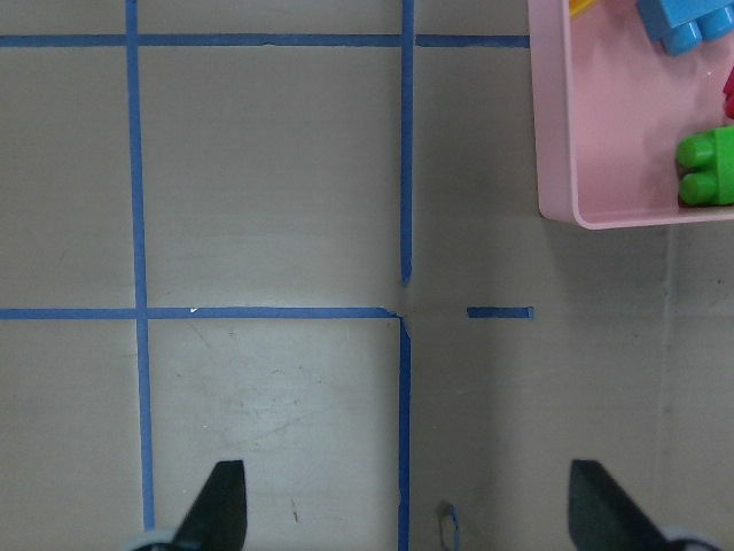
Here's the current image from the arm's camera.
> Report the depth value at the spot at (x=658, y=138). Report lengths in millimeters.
That's 468 millimeters.
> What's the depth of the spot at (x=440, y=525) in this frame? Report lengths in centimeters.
Approximately 50.2 centimeters.
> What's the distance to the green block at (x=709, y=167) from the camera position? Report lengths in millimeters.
Roughly 446 millimeters.
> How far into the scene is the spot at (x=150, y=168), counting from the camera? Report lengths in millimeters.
About 471 millimeters from the camera.
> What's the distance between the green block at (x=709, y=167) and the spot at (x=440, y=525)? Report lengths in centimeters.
Roughly 39.7 centimeters in a straight line.
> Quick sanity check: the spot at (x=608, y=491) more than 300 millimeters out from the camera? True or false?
False.
